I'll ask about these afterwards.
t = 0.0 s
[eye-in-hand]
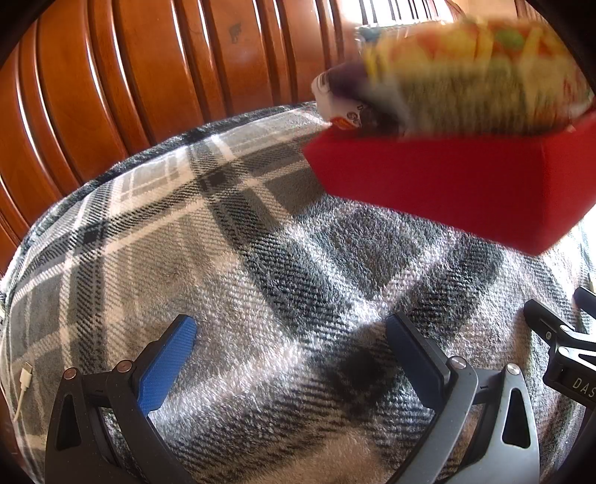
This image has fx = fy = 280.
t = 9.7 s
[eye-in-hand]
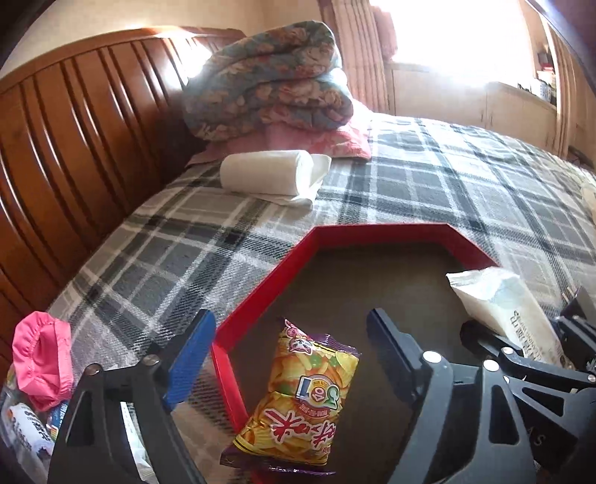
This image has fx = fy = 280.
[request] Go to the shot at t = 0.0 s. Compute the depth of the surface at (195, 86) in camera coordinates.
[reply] 27.6 cm
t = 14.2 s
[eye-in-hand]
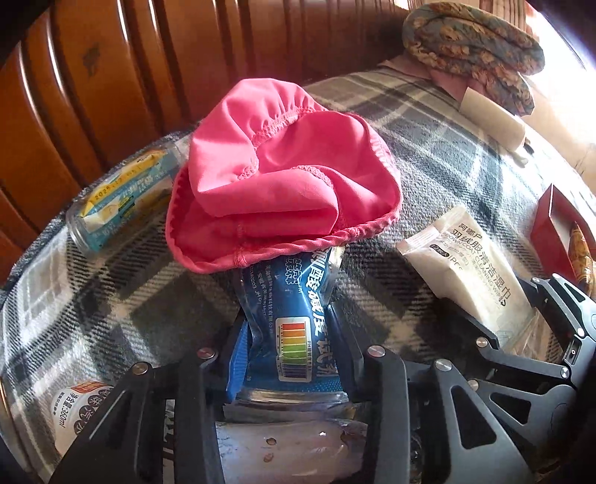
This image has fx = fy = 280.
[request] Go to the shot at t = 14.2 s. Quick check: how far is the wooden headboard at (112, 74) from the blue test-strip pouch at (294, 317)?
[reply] 27.4 cm
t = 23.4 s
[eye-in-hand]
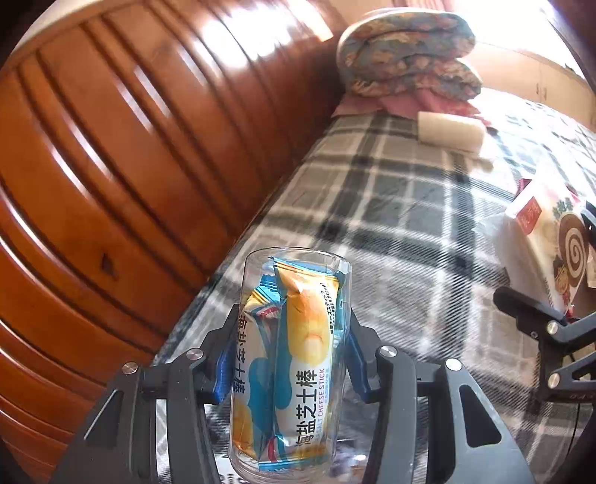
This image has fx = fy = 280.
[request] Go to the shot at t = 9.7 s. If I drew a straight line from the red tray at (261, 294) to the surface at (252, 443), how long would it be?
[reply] 12.3 cm
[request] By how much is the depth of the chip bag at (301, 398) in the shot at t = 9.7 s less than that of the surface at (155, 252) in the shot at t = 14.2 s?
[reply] 5.6 cm
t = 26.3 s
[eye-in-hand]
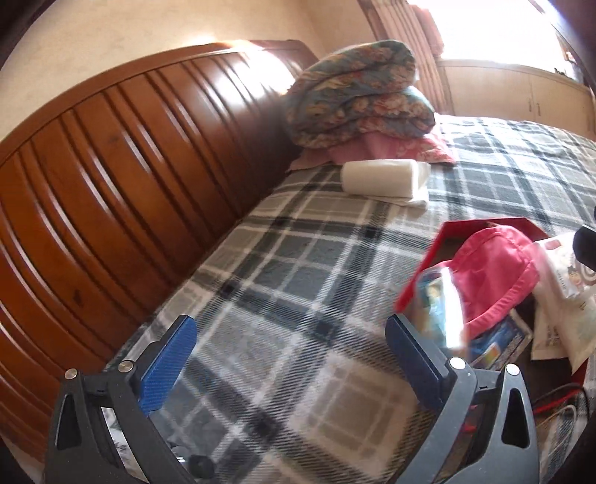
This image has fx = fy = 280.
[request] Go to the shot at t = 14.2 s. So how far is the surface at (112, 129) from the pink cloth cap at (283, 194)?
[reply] 24.1 cm
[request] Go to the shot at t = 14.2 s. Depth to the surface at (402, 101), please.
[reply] 28.9 cm
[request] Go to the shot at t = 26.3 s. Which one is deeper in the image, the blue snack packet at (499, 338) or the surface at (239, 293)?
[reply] the surface at (239, 293)
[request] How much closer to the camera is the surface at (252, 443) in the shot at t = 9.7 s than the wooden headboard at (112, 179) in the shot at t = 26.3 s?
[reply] 26.4 cm
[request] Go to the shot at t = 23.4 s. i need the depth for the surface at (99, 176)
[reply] 23.0 cm
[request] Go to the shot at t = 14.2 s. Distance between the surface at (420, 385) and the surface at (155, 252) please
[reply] 19.9 cm
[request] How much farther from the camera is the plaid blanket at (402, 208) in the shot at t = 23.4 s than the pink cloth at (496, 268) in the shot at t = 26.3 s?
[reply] 14.0 cm
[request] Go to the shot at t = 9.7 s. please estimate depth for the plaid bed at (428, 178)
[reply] 35.0 cm
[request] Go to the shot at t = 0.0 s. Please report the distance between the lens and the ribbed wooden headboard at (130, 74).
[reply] 21.8 cm
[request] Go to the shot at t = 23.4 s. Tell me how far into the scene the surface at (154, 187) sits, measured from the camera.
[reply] 29.0 cm
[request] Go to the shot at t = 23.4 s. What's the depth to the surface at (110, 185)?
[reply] 24.3 cm
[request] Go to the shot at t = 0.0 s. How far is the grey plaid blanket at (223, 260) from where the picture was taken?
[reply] 17.3 cm
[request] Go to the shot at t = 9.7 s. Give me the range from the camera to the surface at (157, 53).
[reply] 48.4 cm
